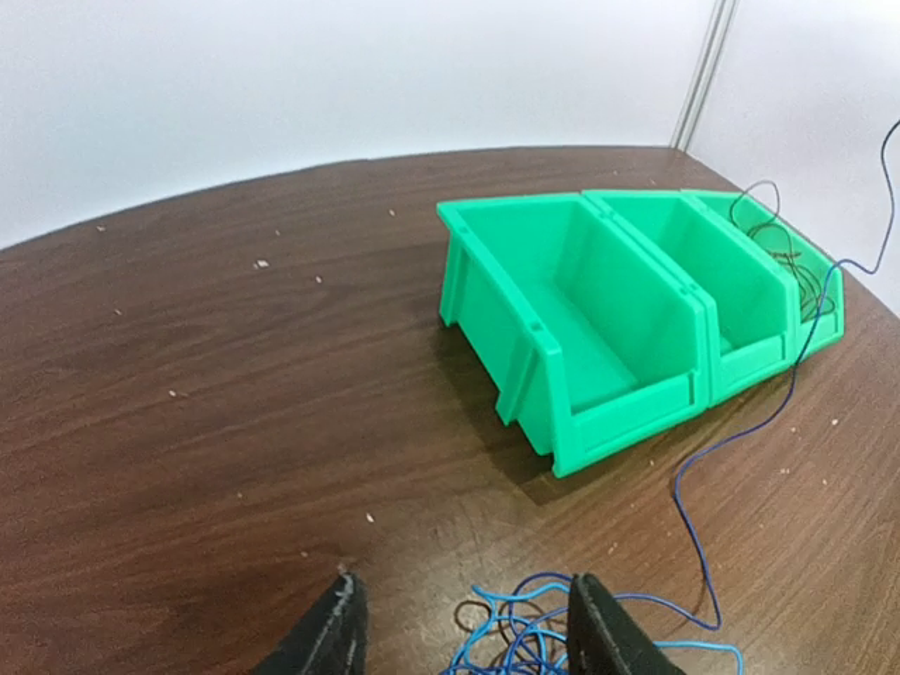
Relative to the end effector, the green plastic end bin at x=588, y=338 falls on the right.
The gripper's remaining advance to be level with the green plastic end bin at x=588, y=338 is 254 millimeters.
